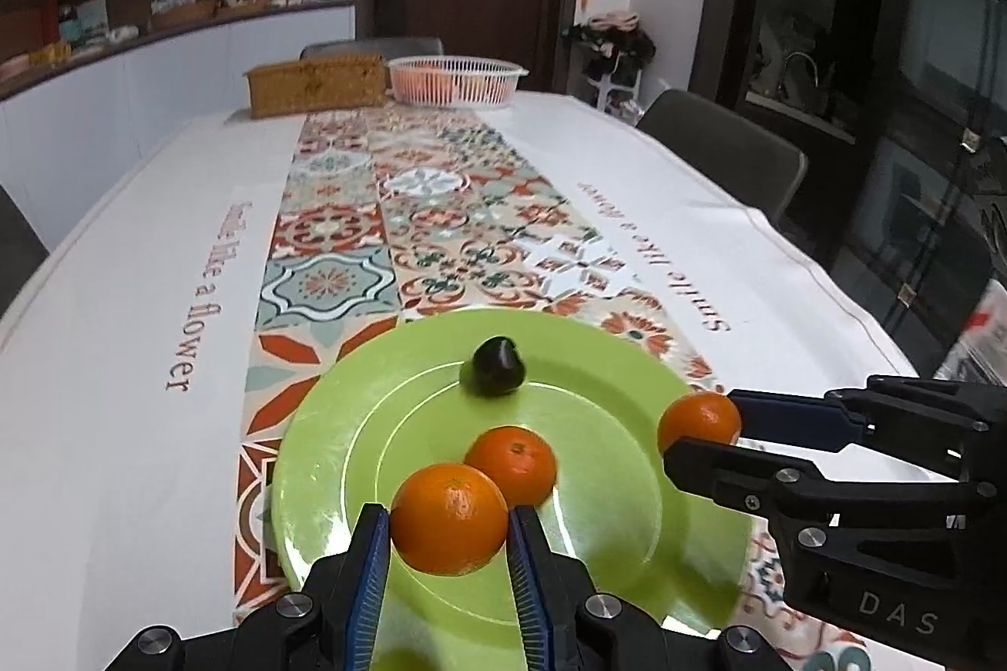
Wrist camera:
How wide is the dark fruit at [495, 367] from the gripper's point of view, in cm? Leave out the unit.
2.8
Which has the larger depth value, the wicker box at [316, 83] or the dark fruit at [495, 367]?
wicker box
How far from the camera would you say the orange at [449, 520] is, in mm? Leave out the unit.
110
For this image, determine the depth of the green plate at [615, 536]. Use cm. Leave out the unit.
19.4
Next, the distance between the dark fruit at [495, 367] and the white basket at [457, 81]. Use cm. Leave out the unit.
70.3
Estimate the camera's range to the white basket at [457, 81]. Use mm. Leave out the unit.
693
